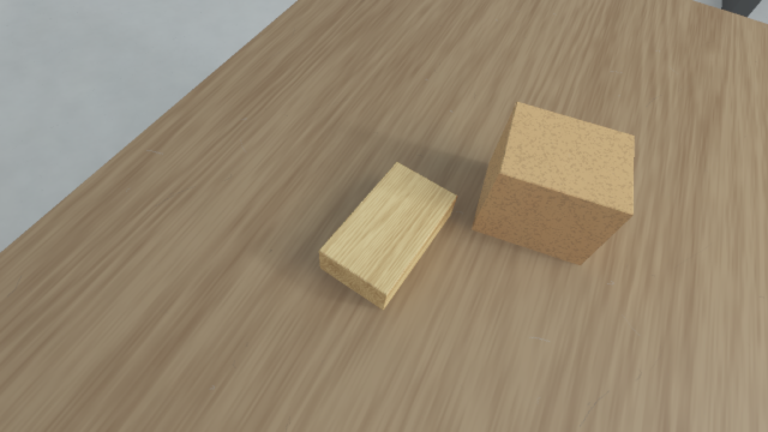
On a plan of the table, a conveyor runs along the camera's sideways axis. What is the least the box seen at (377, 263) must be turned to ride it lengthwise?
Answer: 56 degrees
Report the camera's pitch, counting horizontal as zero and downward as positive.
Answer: 57 degrees
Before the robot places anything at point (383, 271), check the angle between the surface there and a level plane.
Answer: 0 degrees
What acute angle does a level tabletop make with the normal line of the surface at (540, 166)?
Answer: 90 degrees
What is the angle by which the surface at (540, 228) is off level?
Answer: 90 degrees
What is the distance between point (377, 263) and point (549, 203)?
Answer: 5.6 in
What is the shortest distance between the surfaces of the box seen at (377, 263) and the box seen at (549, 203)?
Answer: 0.9 in
